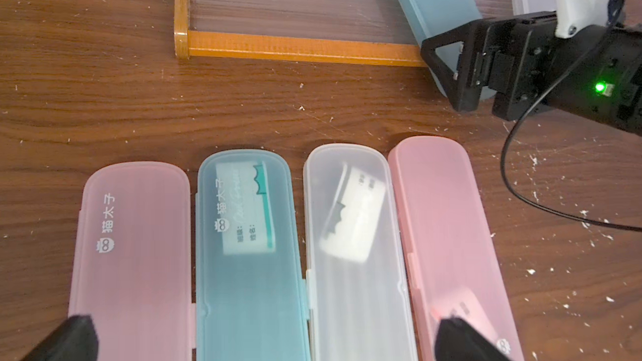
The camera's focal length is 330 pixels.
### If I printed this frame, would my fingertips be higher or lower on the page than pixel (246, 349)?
higher

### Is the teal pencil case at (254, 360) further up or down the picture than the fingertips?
down

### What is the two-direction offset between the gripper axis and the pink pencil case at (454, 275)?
14.0 cm right, 12.1 cm down

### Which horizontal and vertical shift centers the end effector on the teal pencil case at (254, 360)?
1.4 cm left, 13.1 cm down

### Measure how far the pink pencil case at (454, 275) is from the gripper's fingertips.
22.3 cm

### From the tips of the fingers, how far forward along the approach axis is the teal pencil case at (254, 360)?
7.0 cm

